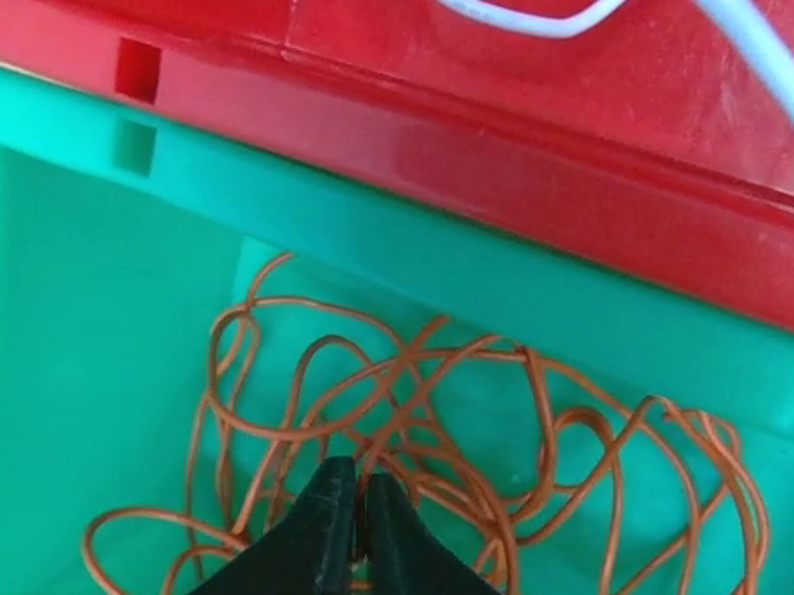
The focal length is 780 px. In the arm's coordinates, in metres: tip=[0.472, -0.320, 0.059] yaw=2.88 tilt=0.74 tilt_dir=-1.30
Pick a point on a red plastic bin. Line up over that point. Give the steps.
Red plastic bin: at (630, 183)
Going straight down, the gripper lands at: (412, 442)
Offset right in the image ≈ 0.050 m
Offset up in the image ≈ 0.056 m
Image right, in the arm's axes = (cos(yaw), sin(yaw)) = (cos(2.88), sin(2.88)) = (-0.966, 0.259)
Image up, in the arm's axes = (-sin(yaw), cos(yaw)) = (-0.259, -0.966)
Move = offset right × image right + offset up × image up = 0.050 × (-0.966, 0.259) + 0.056 × (-0.259, -0.966) = (-0.063, -0.041) m
Target = tip + move = (0.472, -0.320) + (-0.063, -0.041) = (0.409, -0.361) m
Length of the move = √((-0.063)² + (-0.041)²) = 0.075 m
Lined up before the move (within 0.02 m)? 0.075 ≥ 0.02, so no
